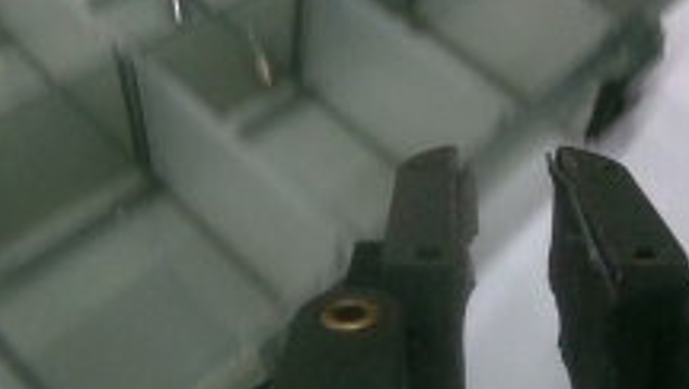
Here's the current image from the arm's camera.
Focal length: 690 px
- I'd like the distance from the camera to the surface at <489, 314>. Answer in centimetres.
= 16.4
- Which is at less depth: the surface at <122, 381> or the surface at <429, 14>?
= surface at <122, 381>
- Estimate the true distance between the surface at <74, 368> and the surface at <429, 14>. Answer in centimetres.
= 13.6
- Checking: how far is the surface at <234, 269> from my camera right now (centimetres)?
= 16.2
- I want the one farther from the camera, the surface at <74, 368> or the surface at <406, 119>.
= surface at <406, 119>
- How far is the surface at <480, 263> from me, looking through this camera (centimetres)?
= 17.2
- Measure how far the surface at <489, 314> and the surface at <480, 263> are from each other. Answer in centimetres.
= 1.4
